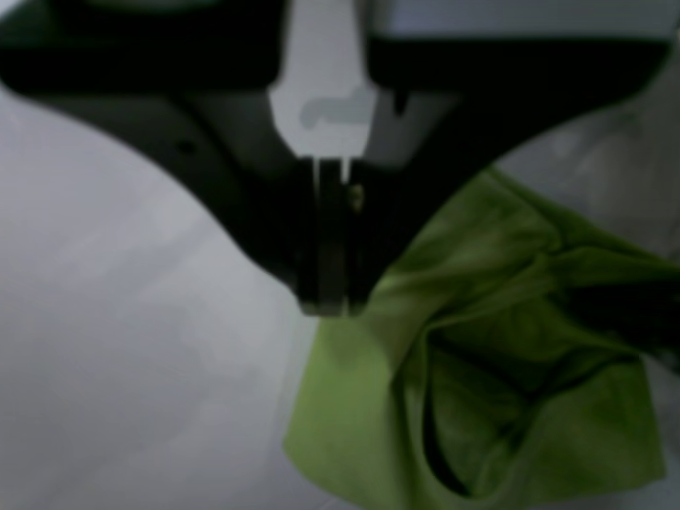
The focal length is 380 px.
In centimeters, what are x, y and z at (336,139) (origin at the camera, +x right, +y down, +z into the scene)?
(-0.2, -6.6, 21.5)

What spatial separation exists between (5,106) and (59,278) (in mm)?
84

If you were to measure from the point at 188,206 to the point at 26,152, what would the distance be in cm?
7.6

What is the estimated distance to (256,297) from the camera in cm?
21.7

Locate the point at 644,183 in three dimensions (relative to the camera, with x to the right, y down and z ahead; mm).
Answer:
(209, -49, 276)

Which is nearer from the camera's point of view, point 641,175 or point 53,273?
point 53,273

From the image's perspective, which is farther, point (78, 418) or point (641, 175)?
point (641, 175)

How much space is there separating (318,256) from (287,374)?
5.97 inches

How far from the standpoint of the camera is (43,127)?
0.583ft

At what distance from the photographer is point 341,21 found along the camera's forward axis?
20.7 centimetres

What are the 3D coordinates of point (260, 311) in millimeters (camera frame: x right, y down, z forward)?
(-46, 33, 219)

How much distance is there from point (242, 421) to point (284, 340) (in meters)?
0.055

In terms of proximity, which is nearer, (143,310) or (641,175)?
(143,310)

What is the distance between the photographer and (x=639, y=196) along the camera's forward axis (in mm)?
276

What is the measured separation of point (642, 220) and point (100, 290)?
13.68 inches

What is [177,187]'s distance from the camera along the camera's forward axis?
19.7cm

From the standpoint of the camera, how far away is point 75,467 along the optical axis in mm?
205

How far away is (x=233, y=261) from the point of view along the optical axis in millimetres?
210

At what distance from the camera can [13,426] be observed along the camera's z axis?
0.193m

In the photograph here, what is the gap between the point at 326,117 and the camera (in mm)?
212

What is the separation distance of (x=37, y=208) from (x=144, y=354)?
9.0 cm
